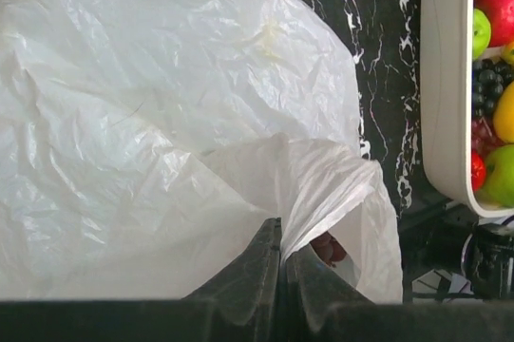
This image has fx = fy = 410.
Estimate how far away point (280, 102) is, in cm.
29.3
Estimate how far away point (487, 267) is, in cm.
45.2
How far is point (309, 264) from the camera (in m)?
0.100
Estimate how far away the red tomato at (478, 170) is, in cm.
50.9
